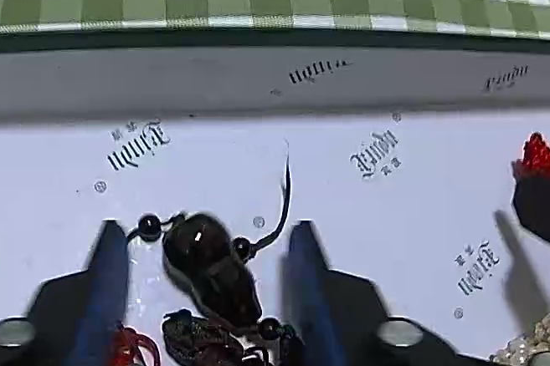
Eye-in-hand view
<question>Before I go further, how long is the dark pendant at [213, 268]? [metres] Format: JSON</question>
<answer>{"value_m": 0.031}</answer>
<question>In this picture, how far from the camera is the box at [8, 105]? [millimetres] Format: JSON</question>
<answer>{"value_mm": 139}</answer>
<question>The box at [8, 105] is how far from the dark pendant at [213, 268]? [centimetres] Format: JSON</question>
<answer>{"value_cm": 7.2}</answer>
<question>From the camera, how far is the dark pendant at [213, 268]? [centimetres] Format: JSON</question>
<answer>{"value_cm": 11.9}</answer>
